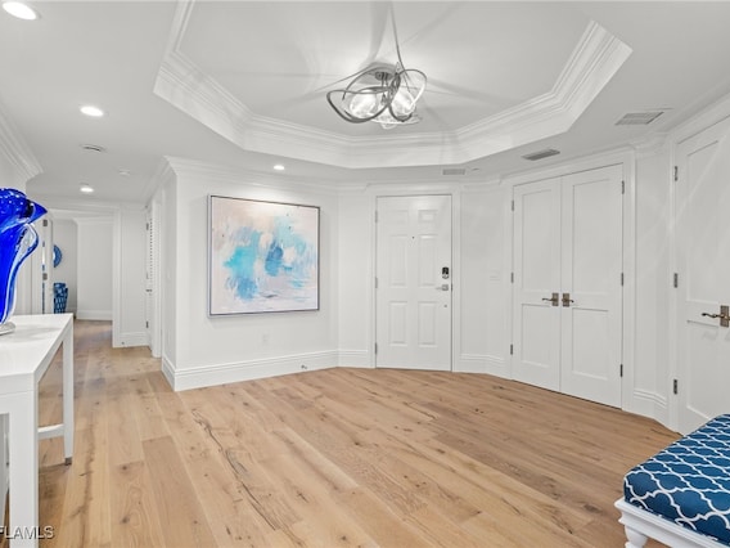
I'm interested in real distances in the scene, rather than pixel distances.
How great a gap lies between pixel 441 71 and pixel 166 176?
3.15 meters

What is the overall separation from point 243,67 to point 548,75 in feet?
6.73

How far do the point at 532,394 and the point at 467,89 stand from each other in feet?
9.32

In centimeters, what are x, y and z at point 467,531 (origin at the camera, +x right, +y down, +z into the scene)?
(47, 117, 181)

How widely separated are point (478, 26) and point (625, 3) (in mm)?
755

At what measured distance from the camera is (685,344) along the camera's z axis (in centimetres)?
290

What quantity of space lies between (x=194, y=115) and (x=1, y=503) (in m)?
2.43

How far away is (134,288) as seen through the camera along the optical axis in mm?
6439

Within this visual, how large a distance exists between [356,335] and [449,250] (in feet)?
5.06

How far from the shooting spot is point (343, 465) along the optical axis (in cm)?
245

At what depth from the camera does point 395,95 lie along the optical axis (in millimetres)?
2552

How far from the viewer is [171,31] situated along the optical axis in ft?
6.38

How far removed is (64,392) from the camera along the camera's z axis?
2.45 m

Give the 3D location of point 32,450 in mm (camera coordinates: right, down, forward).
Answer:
(-982, 523, 1219)

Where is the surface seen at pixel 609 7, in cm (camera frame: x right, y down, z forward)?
(104, -113, 167)

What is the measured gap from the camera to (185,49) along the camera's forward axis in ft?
8.02

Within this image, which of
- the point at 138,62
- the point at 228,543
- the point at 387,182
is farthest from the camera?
the point at 387,182

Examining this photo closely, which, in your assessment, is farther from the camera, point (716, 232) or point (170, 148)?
point (170, 148)

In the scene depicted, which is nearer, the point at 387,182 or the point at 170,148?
the point at 170,148

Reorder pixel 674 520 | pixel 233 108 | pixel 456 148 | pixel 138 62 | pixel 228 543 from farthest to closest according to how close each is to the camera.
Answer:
1. pixel 456 148
2. pixel 233 108
3. pixel 138 62
4. pixel 228 543
5. pixel 674 520

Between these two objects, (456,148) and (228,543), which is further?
(456,148)

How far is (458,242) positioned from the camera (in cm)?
476

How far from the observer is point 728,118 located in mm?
2453
